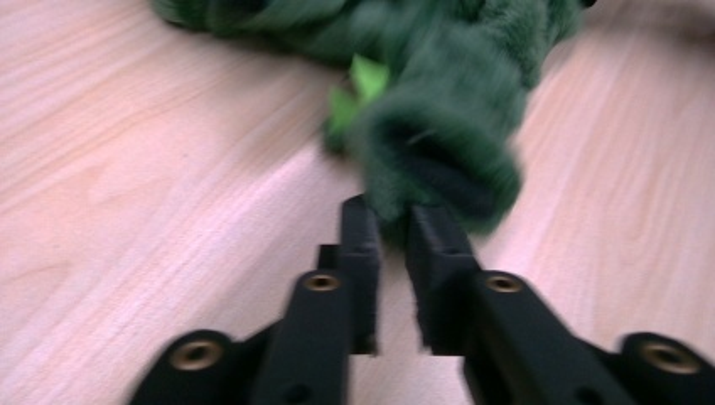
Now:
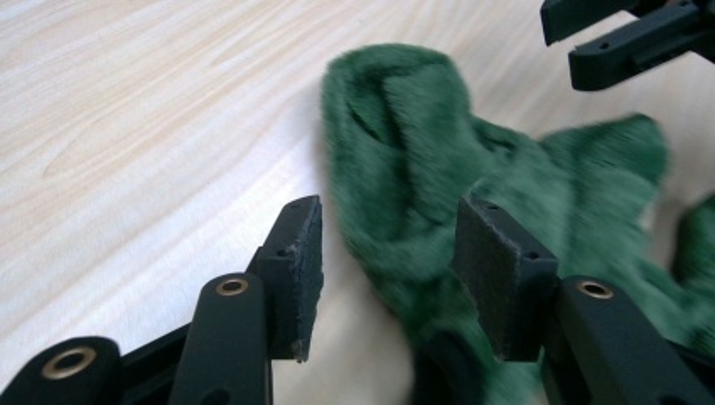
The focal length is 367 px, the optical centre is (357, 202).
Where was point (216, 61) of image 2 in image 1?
out of view
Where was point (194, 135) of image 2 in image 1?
out of view
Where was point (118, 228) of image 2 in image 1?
out of view
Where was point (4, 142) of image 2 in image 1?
out of view
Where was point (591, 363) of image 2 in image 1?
on the gripper
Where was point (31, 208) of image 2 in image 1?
out of view
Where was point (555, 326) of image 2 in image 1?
on the gripper
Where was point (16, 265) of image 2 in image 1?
out of view
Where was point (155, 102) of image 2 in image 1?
out of view
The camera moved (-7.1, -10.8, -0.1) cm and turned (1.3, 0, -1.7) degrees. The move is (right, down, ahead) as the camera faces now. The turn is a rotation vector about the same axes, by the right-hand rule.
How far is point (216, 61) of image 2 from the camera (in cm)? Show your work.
In image 1: out of view, so can't triangulate
Depth by eye ≈ 21.2 cm
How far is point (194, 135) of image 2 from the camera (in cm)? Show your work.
In image 1: out of view, so can't triangulate
Depth by eye ≈ 18.7 cm
